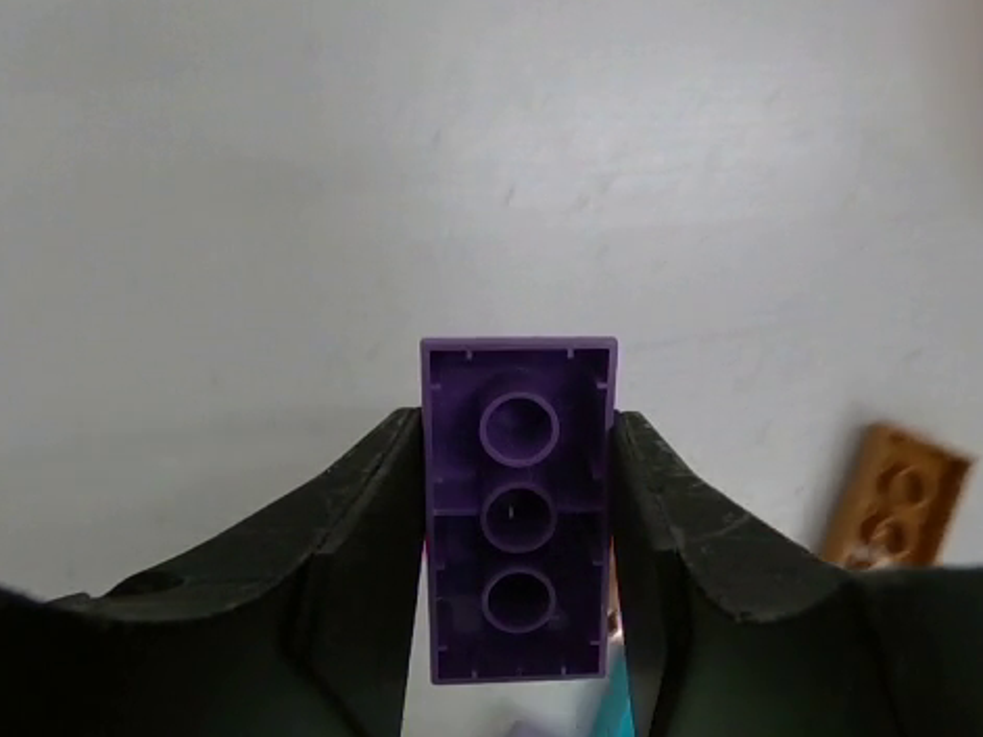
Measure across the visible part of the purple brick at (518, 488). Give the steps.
Physical span ≈ 6.1 cm
Opposite edges: (518, 339), (518, 679)
Span in the image = 679 - 339 = 340 px
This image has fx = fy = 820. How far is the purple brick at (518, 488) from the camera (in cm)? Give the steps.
Distance = focal length × physical span / span in the image = 820 × 6.1 / 340 = 14.7 cm
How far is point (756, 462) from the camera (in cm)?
24.7
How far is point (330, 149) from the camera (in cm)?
22.4
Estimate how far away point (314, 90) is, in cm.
22.2
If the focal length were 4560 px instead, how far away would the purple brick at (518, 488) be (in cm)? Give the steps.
Distance = focal length × physical span / span in the image = 4560 × 6.1 / 340 = 81.8 cm
